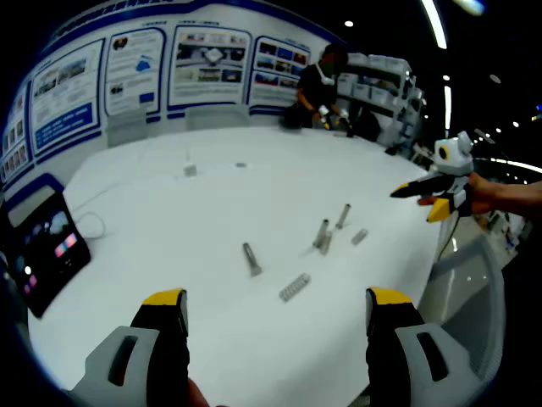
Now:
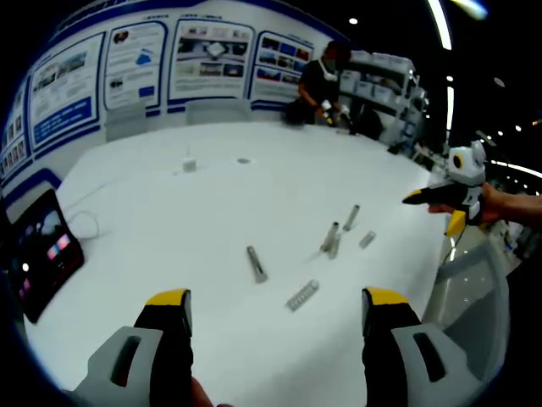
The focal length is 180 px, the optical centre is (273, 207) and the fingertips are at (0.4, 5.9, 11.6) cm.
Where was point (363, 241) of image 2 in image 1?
[355, 238]
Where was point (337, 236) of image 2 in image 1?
[328, 233]
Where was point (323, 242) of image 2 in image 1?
[315, 238]
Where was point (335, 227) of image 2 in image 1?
[326, 224]
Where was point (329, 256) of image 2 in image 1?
[320, 252]
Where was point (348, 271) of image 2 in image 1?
[340, 266]
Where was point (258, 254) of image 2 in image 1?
[254, 250]
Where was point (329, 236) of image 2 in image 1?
[320, 233]
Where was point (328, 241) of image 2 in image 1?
[319, 237]
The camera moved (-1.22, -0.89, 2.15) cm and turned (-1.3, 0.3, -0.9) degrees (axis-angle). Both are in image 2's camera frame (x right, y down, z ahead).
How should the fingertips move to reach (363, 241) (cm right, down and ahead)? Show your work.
Same point in image 1: (355, 238)
Lens distortion: too large to triangulate
Estimated depth ≈ 31.8 cm
Right of the camera ≈ 17.6 cm
Down from the camera ≈ 6.5 cm
Offset = (right, down, depth) - fingertips = (17.6, 6.5, 31.8) - (0.4, 5.9, 11.6) = (17.2, 0.6, 20.2) cm
Between the fingers? no
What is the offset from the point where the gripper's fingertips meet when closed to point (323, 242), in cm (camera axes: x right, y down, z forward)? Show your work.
Same point in image 1: (315, 238)
Lens distortion: small
With the camera's turn undone = (315, 238) rotated by (1.3, -0.3, 0.9) degrees = (313, 234)
Parallax in x = 313 - 323 = -10 px
Pixels from centre = 313 - 273 = 40 px
Depth = (focal length · move right - pixels from centre · move ahead) / parallax = (180 · (-1.22) - 40 · 2.15) / (-10) = (-219.6 - 86) / (-10) = -305.6 / (-10) = 30.6 cm
Right of the camera ≈ 8.7 cm
Down from the camera ≈ 6.0 cm
Offset = (right, down, depth) - fingertips = (8.7, 6.0, 30.6) - (0.4, 5.9, 11.6) = (8.3, 0.1, 19.0) cm
Between the fingers? no
